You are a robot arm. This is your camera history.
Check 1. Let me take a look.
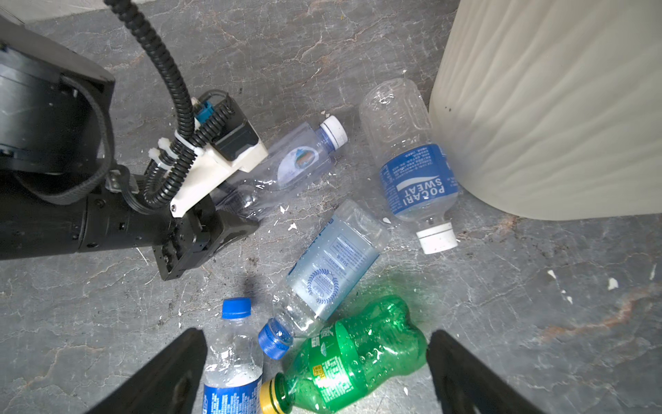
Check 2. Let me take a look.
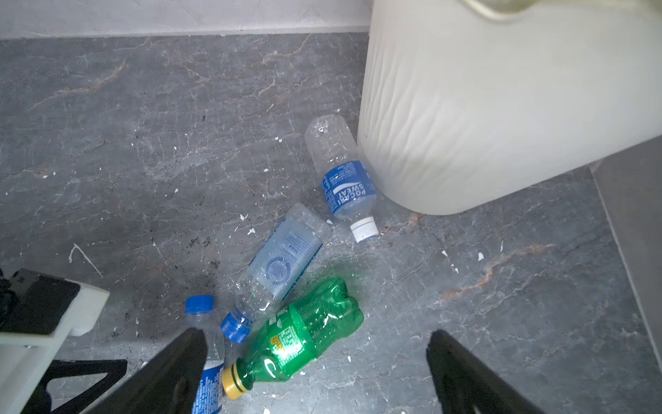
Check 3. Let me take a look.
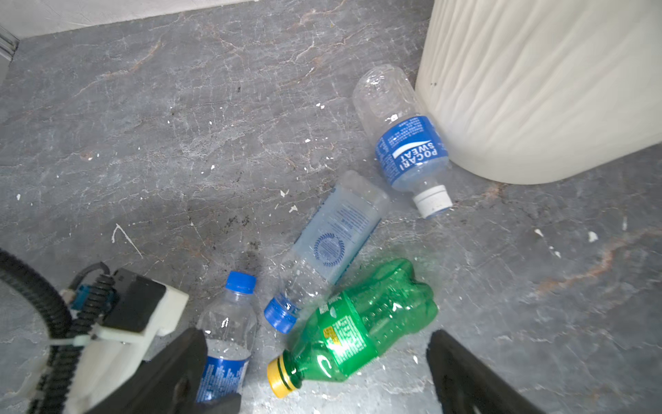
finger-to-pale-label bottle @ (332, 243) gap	124 mm
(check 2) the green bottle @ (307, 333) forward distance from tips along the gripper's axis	98 mm
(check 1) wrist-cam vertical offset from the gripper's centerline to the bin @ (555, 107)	77 mm up
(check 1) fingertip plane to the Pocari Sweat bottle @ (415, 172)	134 mm
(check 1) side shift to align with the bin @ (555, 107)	121 mm to the right
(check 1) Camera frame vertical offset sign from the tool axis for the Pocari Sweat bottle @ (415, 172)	up
